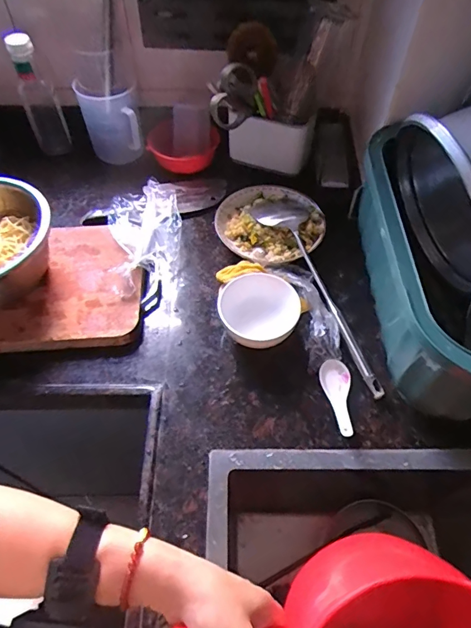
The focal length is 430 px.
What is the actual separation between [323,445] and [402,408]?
123mm

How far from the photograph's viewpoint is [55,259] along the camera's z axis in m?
0.67

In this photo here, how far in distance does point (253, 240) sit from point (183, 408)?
30.2 centimetres

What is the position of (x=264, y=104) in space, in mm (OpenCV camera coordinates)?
(48, -353, 719)

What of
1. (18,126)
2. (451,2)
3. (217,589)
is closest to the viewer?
(217,589)

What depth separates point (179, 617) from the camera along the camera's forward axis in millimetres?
310

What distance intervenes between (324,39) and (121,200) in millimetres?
418

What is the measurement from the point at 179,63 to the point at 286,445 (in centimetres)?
74.8

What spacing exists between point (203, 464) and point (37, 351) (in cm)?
28.7

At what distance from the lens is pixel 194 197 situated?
0.80m

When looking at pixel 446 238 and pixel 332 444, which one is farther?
pixel 446 238

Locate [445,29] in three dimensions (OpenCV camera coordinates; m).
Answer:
(0.272, -0.369, 0.552)

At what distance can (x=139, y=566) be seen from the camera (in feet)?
1.02

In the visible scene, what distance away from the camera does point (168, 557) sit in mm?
319

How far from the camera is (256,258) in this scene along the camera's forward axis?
689mm

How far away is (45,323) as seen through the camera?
0.60 m

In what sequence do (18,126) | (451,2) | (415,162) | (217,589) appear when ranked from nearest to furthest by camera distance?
(217,589)
(451,2)
(415,162)
(18,126)

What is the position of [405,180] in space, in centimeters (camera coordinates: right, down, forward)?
(25.9, -20.3, 65.0)

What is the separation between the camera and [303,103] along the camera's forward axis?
2.346 ft

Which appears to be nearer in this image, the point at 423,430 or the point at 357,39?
the point at 423,430

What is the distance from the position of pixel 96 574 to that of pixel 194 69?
0.91 meters

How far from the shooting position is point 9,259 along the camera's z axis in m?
0.61

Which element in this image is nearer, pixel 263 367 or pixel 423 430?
pixel 423 430
